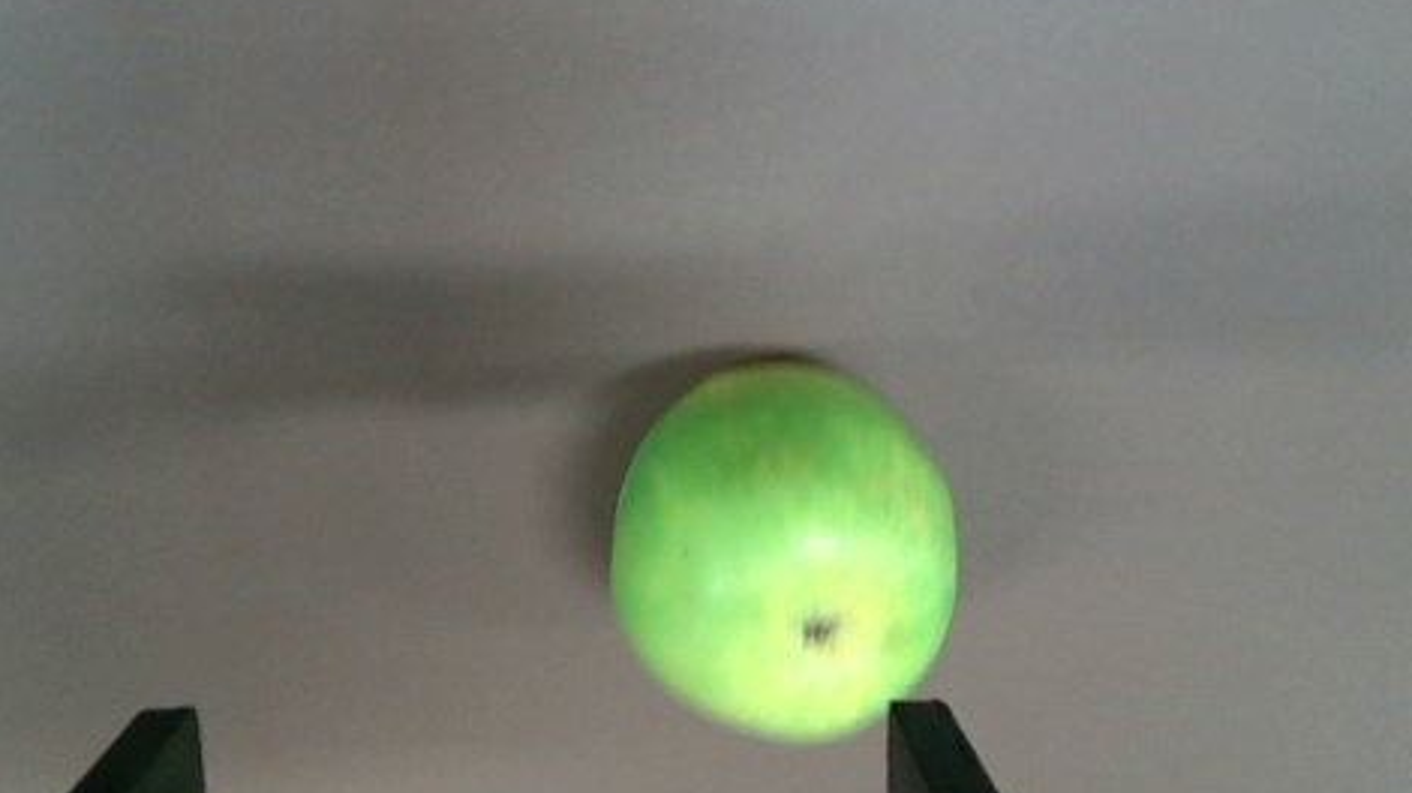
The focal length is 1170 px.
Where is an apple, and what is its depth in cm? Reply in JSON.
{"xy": [785, 524], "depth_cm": 23.9}
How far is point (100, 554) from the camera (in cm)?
31.2
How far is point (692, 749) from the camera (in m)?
0.339
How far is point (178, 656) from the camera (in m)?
0.326
